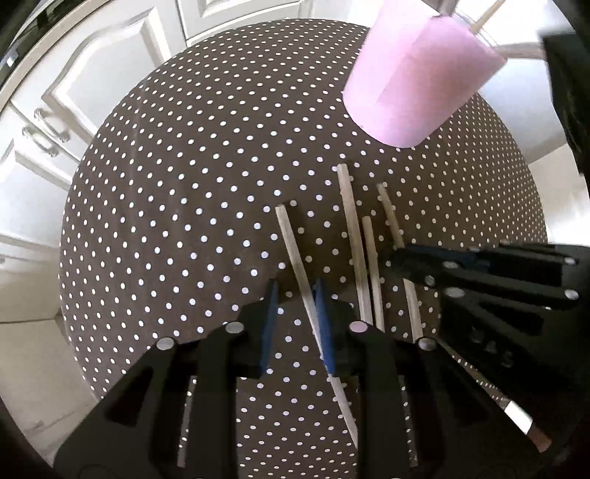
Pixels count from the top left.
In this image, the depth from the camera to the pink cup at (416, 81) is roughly 9.0 cm.
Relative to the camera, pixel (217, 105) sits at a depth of 14.2 cm.
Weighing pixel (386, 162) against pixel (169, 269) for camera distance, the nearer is pixel (169, 269).
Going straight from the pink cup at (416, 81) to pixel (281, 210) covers 10.7 cm.
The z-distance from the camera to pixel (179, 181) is 12.7 cm.
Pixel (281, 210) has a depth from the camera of 12.9 cm.
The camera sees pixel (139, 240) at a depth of 11.7 cm.
